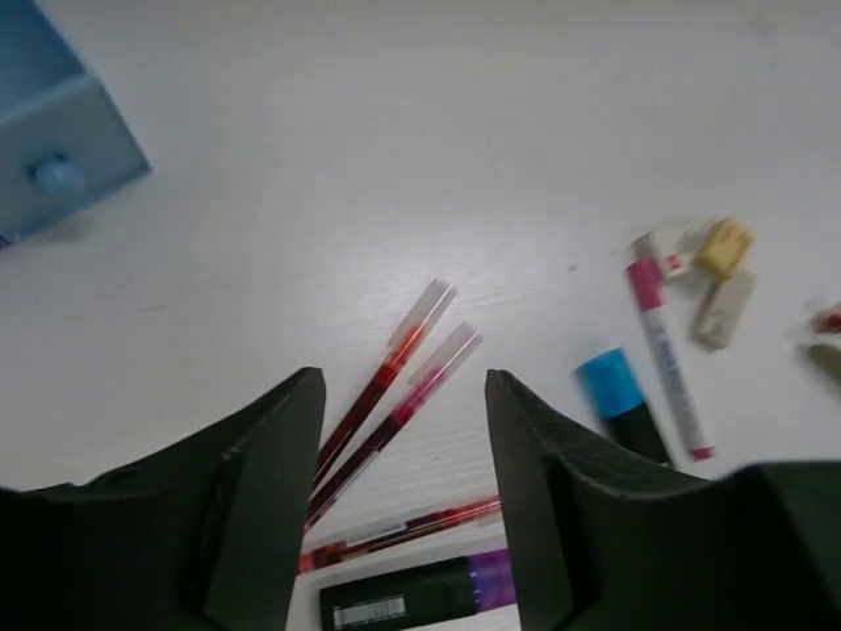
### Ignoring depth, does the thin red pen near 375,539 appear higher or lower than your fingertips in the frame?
Lower

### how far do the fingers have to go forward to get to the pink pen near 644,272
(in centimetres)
13.6 centimetres

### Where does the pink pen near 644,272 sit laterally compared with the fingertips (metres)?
0.139 metres right

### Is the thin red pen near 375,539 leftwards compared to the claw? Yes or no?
Yes

